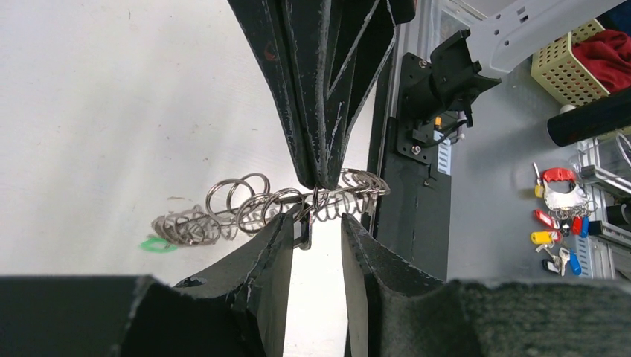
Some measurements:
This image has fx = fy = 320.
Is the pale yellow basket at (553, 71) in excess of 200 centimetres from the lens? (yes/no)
No
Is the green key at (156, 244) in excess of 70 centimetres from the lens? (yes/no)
No
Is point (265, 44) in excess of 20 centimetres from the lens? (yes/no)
No
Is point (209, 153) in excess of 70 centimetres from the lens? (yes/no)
No
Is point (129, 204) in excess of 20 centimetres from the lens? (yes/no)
Yes
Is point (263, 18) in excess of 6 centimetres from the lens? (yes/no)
Yes
